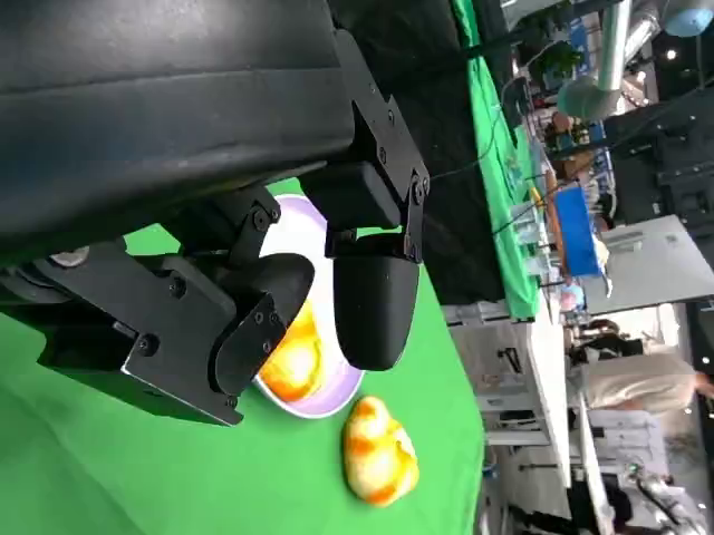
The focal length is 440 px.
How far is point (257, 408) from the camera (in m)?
0.335
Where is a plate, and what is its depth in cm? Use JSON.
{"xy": [335, 390], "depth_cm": 40.6}
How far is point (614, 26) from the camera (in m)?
1.197
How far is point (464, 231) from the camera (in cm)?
107.3
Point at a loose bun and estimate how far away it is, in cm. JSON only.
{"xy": [379, 451], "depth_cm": 41.3}
